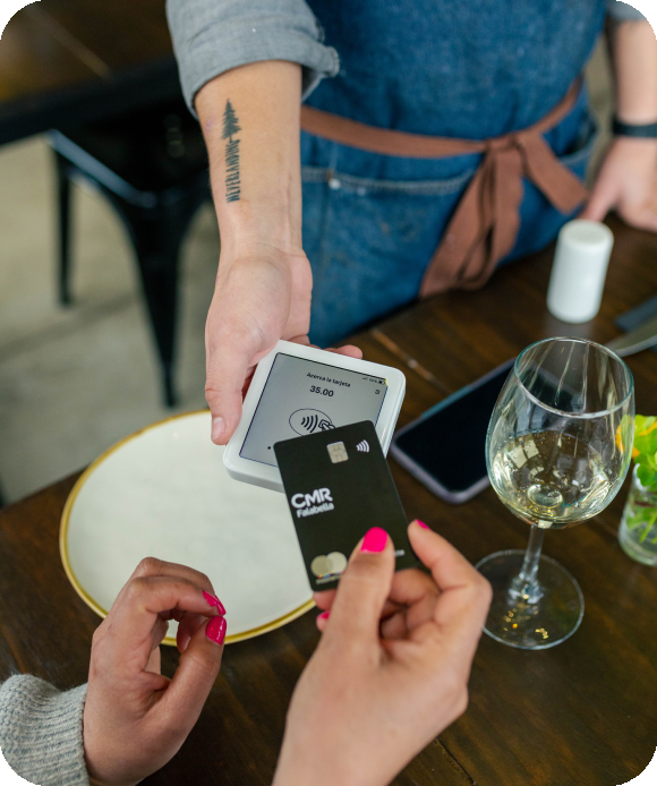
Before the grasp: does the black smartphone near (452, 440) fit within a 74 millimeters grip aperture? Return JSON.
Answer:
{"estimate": true}
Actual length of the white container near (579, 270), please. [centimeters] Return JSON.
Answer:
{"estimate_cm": 8.5}
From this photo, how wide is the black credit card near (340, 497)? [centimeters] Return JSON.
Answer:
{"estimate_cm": 6.2}
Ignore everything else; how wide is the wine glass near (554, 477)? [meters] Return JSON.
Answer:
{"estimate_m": 0.084}
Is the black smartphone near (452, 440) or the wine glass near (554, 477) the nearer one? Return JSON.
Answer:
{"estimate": "wine glass"}
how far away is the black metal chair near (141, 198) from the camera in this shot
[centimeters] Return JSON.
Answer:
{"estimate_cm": 128.8}
